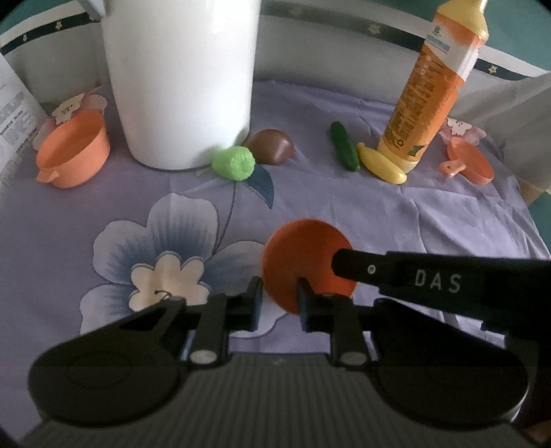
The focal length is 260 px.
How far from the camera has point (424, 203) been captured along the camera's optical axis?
0.822 ft

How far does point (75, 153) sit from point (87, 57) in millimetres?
177

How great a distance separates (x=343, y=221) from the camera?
225 millimetres

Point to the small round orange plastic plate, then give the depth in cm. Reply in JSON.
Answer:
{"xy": [303, 261], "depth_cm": 15.7}

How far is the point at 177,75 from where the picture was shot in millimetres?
163

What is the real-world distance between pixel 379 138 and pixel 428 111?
0.314ft

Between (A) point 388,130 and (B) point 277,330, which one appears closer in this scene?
(B) point 277,330

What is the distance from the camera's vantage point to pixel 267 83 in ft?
1.022

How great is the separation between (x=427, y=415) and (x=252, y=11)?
0.823 feet

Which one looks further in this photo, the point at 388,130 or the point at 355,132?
the point at 355,132

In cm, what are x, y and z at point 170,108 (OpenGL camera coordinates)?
(-8.9, 9.3, -18.5)

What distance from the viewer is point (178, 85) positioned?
0.171m

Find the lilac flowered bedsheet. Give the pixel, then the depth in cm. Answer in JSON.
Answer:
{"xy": [395, 214], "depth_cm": 23.7}

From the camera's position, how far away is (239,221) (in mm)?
213

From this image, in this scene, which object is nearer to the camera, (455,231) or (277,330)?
(277,330)

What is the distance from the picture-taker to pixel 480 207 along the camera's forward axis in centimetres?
26.7

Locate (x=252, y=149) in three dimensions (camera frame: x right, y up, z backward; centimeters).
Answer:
(-2.5, 7.0, -24.4)

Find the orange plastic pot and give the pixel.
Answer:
[74,151]

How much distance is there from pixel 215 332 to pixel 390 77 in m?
0.350

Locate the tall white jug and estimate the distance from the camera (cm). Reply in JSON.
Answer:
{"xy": [182, 79], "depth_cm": 16.7}

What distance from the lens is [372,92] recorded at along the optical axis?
1.011 feet
